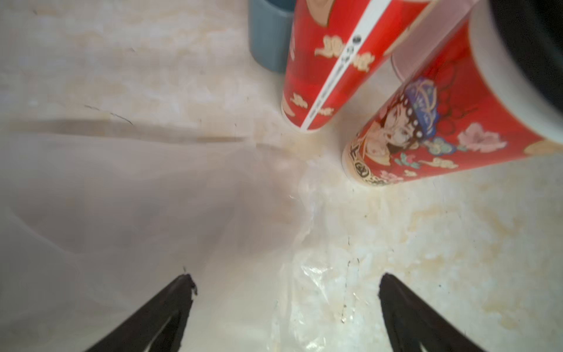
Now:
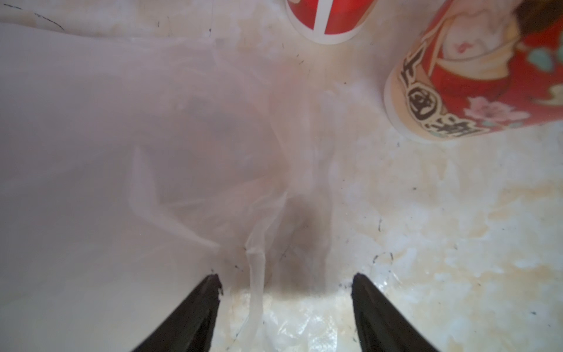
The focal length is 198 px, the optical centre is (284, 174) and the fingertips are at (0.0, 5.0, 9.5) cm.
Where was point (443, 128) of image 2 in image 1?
[374, 182]
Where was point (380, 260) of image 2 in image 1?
[352, 263]
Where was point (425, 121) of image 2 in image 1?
[365, 178]
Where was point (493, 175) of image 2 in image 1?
[406, 205]
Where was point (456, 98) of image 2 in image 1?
[375, 170]
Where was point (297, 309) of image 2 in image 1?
[304, 305]
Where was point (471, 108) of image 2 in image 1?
[382, 174]
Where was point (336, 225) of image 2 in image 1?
[324, 243]
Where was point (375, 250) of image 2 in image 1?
[348, 257]
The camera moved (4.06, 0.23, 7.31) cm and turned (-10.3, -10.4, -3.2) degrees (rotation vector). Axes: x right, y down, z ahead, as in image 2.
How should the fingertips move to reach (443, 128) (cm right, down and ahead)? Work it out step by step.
Same point in image 1: (374, 182)
Lens distortion: small, but non-square pixels can throw off triangulation
Depth by eye: about 10.8 cm
Right of the camera: about 8.7 cm
Down from the camera: about -2.3 cm
Offset = (right, down, depth) - fingertips = (8.7, -2.3, 10.8) - (0.0, 5.0, 9.5) = (8.7, -7.3, 1.3) cm
Would the fingertips close on that exact spot? no
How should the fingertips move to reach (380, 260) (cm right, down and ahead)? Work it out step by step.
Same point in image 1: (352, 263)
Lens distortion: small, but non-square pixels can throw off triangulation
Depth by eye: about 13.0 cm
Right of the camera: about 6.3 cm
Down from the camera: about 5.3 cm
Offset = (right, down, depth) - fingertips = (6.3, 5.3, 13.0) - (0.0, 5.0, 9.5) = (6.3, 0.3, 3.5) cm
Would the fingertips close on that exact spot? no
